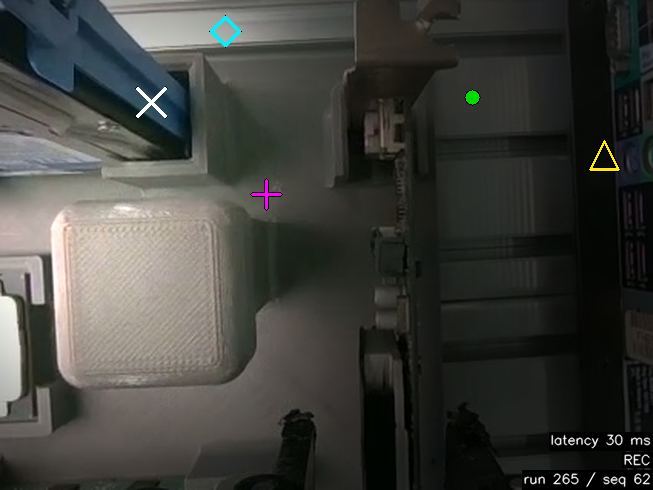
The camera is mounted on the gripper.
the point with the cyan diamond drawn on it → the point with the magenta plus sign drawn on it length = 0.065 metres
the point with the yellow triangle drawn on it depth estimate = 0.216 metres
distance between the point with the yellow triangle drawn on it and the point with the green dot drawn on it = 0.054 metres
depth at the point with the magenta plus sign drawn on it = 0.232 metres
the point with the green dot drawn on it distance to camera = 0.234 metres
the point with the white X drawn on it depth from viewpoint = 0.163 metres
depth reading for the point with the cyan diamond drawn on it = 0.236 metres
